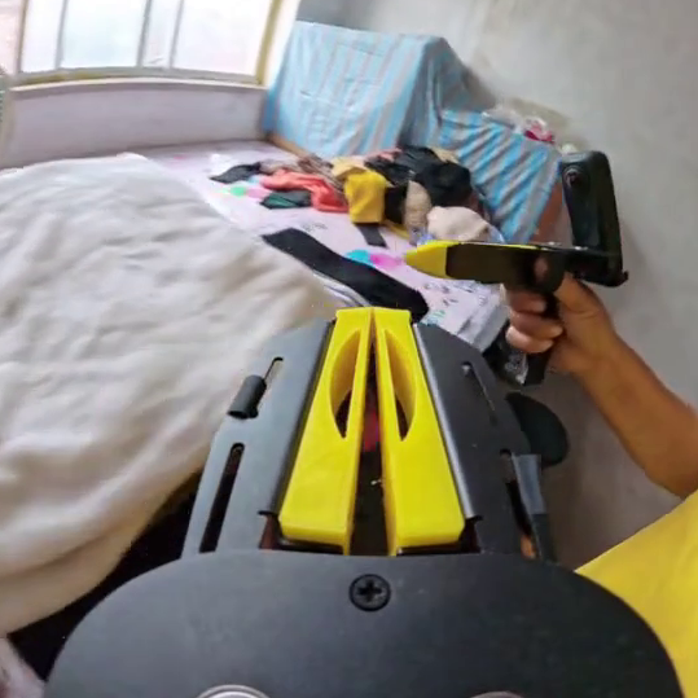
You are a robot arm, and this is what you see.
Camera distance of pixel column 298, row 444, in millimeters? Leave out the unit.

80

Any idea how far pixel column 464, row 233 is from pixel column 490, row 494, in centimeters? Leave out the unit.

159.4

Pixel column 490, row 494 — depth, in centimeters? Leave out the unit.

6.9

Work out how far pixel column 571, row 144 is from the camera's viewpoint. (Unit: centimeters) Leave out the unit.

184.5

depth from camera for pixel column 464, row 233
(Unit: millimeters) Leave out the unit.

1494

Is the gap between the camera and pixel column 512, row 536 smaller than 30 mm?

no

